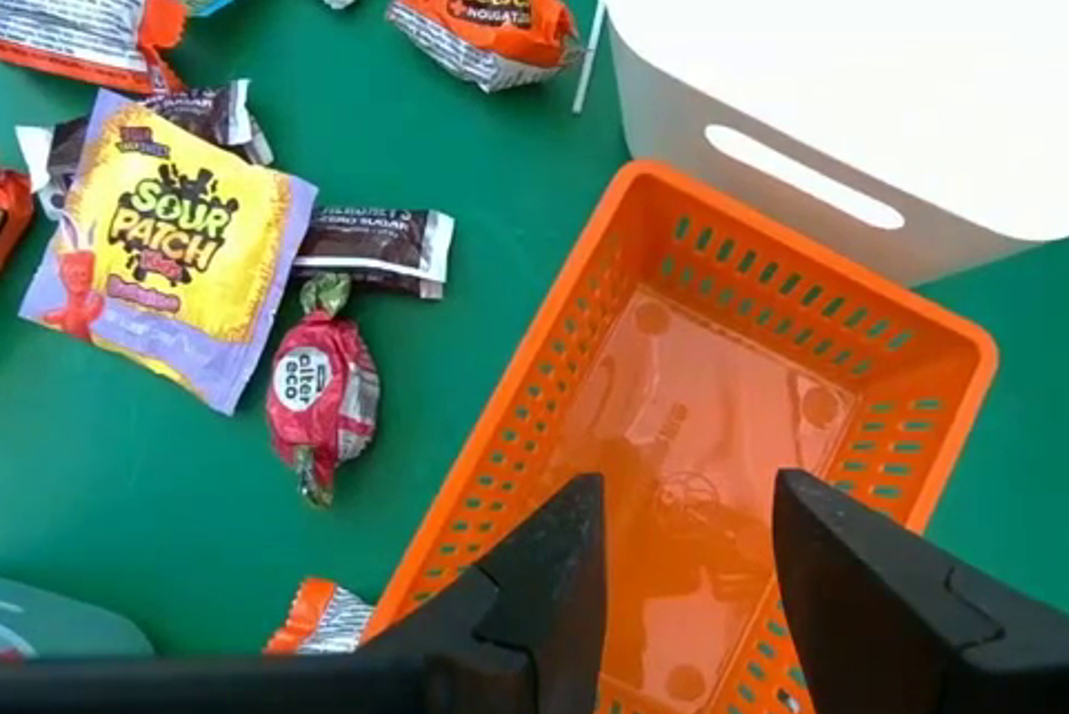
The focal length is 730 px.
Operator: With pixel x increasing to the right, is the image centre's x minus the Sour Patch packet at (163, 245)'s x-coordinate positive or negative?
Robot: positive
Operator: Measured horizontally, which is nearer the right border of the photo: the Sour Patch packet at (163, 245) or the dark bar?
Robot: the dark bar
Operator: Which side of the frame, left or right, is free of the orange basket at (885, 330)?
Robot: left
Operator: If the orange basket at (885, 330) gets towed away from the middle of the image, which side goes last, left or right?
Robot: left
